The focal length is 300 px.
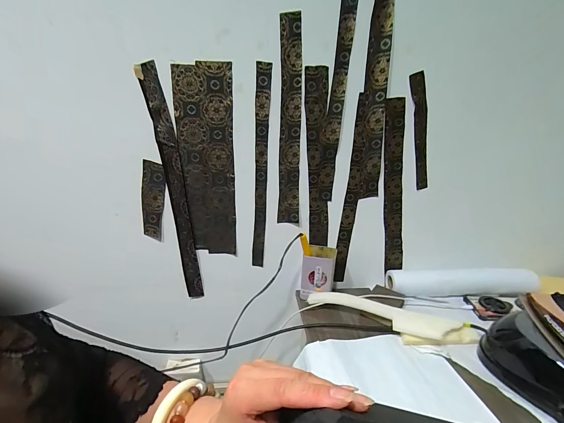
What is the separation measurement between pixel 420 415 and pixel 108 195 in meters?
0.684

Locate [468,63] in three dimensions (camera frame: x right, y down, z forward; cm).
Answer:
(37.4, -29.7, 60.1)

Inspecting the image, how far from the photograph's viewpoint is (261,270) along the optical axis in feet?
2.380

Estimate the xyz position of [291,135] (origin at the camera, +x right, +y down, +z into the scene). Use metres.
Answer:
(0.019, -0.158, 0.626)

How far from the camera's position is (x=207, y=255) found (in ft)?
2.316

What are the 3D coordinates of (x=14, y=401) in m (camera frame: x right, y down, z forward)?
(-0.166, 0.118, 0.185)

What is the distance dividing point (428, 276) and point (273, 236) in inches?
15.08

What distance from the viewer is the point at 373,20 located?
22.29 inches

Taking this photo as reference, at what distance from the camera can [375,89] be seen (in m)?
0.602

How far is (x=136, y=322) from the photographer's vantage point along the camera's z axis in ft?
2.442

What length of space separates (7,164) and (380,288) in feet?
2.911

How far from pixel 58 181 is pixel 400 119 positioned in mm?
774

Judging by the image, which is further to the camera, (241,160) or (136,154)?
(241,160)

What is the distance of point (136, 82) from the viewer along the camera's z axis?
57.6 centimetres

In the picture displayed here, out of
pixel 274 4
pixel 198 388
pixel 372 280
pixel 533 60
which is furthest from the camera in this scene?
pixel 372 280

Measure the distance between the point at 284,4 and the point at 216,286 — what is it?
1.987ft

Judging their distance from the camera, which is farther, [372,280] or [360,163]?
[372,280]

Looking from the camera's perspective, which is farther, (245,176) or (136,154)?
(245,176)

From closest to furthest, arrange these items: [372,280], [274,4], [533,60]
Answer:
1. [274,4]
2. [533,60]
3. [372,280]

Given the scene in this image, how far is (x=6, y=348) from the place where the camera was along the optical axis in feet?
0.654

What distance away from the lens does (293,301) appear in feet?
2.515

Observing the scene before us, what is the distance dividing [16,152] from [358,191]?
771 mm

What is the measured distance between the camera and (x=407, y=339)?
1.875 feet
